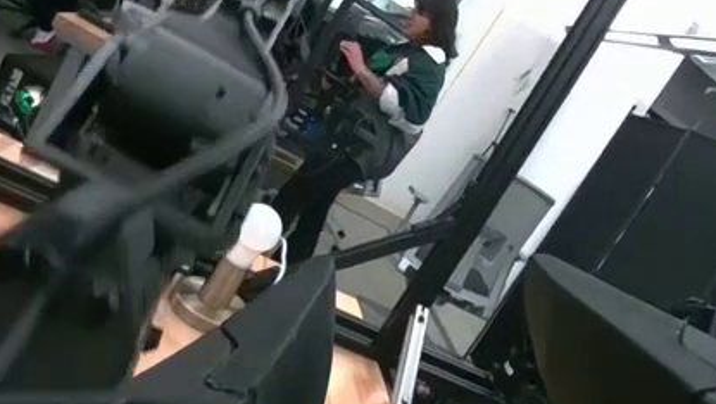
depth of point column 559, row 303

3.5 inches.

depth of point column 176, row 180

8.6 inches.

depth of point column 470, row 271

108.8 inches.

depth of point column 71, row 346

6.4 inches.

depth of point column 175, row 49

9.1 inches.

